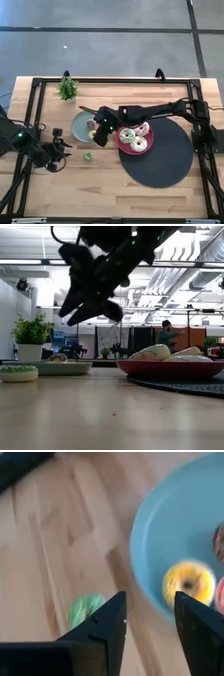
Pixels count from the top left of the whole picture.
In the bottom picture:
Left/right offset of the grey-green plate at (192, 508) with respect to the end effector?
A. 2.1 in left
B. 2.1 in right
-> B.
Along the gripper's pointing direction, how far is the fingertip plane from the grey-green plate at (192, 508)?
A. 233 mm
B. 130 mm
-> B.
